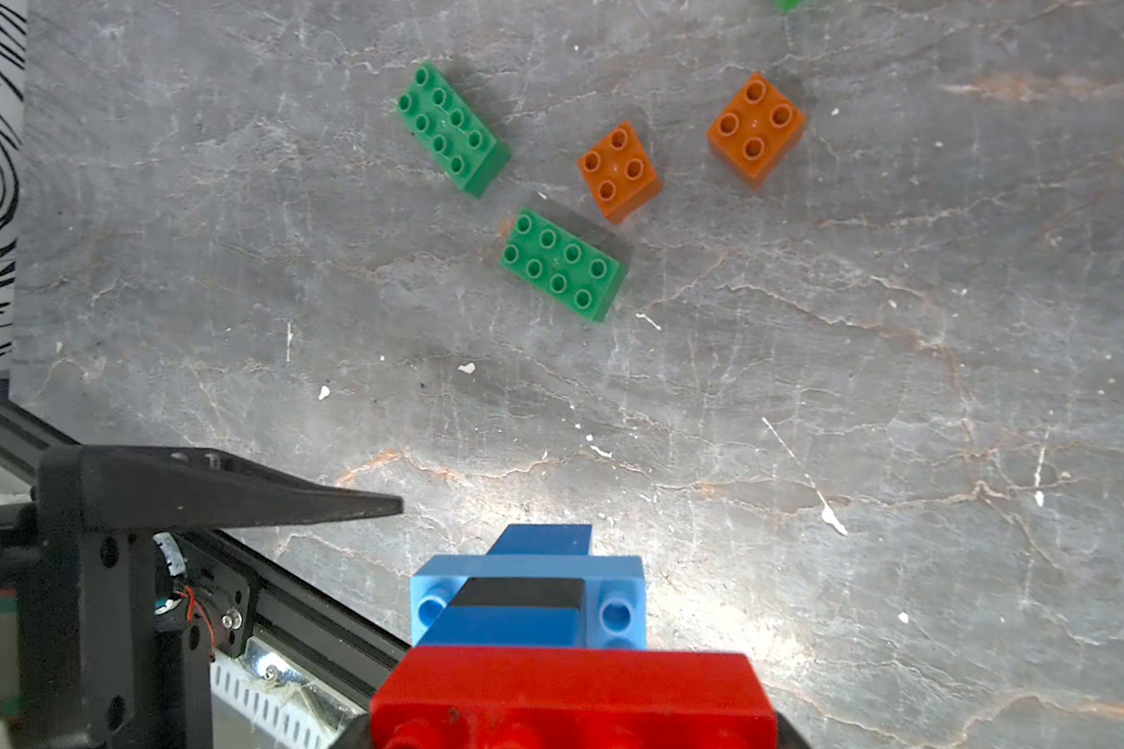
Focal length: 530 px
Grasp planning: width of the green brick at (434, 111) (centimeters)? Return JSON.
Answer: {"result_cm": 3.1}
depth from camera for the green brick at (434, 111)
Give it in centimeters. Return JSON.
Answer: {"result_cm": 29.9}
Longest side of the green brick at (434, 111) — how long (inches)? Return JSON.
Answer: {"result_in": 2.7}
